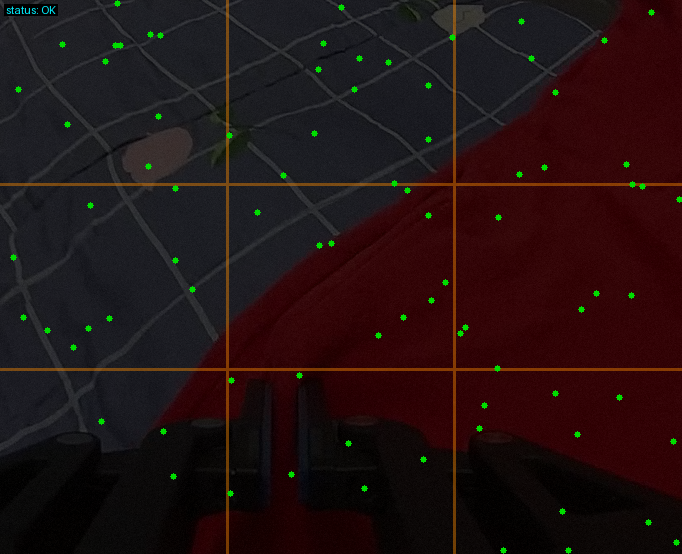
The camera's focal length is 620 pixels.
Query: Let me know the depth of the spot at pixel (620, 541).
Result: about 64 mm
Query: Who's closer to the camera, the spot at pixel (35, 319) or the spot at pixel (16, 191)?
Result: the spot at pixel (35, 319)
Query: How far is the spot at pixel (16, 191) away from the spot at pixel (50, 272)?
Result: about 66 mm
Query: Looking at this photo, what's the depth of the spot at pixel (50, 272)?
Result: about 264 mm
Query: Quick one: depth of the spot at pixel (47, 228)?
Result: about 279 mm
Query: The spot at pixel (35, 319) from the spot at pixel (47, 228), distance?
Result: about 54 mm
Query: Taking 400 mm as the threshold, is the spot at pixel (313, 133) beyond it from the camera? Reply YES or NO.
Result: NO
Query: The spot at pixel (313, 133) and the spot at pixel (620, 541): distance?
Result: about 276 mm
